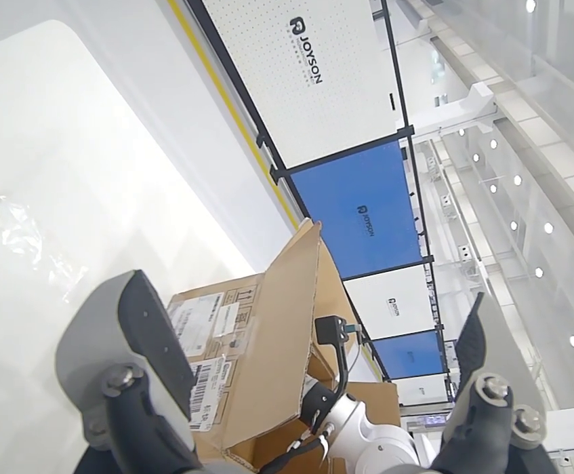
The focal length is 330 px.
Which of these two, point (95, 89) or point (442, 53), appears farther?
point (442, 53)

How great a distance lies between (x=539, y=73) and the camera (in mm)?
5818

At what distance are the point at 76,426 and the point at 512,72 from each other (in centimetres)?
860.5

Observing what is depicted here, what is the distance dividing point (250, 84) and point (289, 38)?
0.394 metres

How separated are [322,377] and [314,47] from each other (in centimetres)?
218.7

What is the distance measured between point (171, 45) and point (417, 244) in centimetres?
256.0

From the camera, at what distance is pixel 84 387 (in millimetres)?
80

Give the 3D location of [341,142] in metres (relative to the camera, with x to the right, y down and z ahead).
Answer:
(0.431, -0.732, 2.593)

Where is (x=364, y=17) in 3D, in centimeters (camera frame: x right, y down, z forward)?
(46.8, -133.0, 206.8)

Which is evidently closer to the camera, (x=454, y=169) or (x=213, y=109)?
(x=213, y=109)

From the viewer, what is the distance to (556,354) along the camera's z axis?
5.282 m

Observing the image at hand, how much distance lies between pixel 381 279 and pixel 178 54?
2.751 metres

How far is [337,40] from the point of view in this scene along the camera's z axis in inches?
85.25

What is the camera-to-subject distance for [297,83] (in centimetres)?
236.8

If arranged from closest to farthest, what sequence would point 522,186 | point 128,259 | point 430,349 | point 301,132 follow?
1. point 128,259
2. point 301,132
3. point 430,349
4. point 522,186

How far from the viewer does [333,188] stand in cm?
287.7

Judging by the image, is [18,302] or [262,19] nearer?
[18,302]

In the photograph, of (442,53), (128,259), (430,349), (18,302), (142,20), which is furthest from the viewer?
(442,53)

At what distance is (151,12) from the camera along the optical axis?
180.8 cm

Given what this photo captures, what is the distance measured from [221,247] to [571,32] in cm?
713.1

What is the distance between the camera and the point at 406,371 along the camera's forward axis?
15.872 feet

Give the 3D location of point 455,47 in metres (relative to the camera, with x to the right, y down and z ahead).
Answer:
(3.789, -4.283, 7.391)

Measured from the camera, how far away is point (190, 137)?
1.842m
